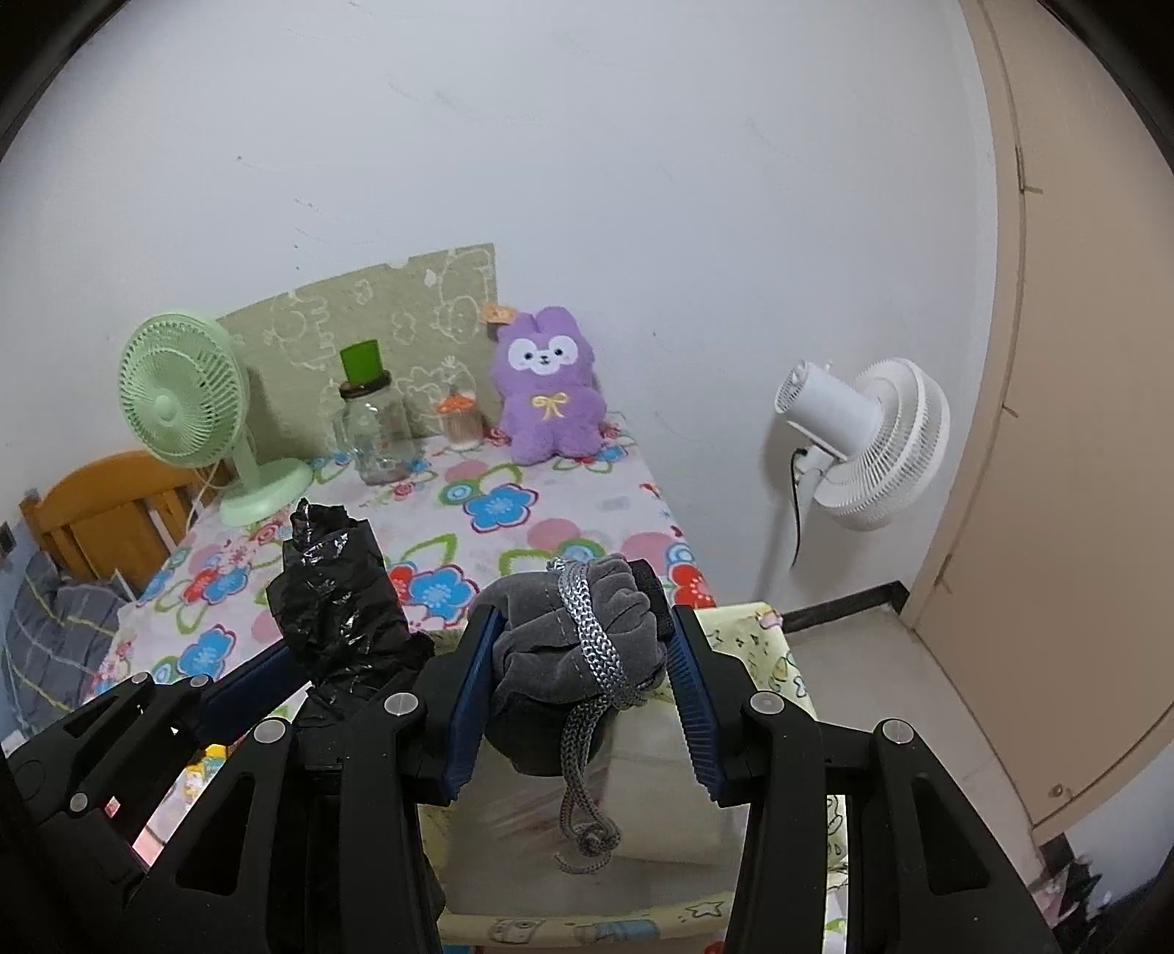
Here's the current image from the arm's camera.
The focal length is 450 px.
Query: Measure the width of the purple plush bunny from the image. A rough figure will do.
Result: about 12 cm
Query: how far between the purple plush bunny at (552, 412) and the white fan at (878, 432)
A rough figure will do.
Result: about 47 cm
Query: What's the depth to the purple plush bunny? A rough figure will do.
Result: about 55 cm
